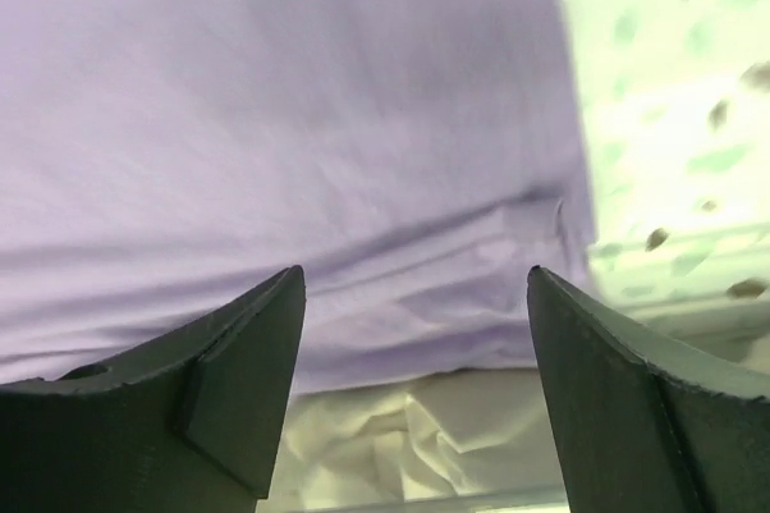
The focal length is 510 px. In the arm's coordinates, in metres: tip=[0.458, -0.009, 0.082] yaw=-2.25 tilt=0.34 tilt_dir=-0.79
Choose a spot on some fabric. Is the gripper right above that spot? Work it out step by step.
Fabric: pixel (251, 87)
Spot straight below the gripper: (410, 178)
Error right in the picture ≈ -0.056 m
Error up in the picture ≈ 0.039 m
Picture right, in the arm's axes = (cos(yaw), sin(yaw)) = (cos(-2.25), sin(-2.25)) = (-0.628, -0.778)
Picture up, in the arm's axes = (-sin(yaw), cos(yaw)) = (0.778, -0.628)
Move = error right × picture right + error up × picture up = -0.056 × (-0.628, -0.778) + 0.039 × (0.778, -0.628) = (0.066, 0.019) m
Target = tip + move = (0.458, -0.009) + (0.066, 0.019) = (0.524, 0.010) m
Length of the move = √(0.066² + 0.019²) = 0.069 m
Lined up (within 0.02 m)? 0.069 ≥ 0.02, so no
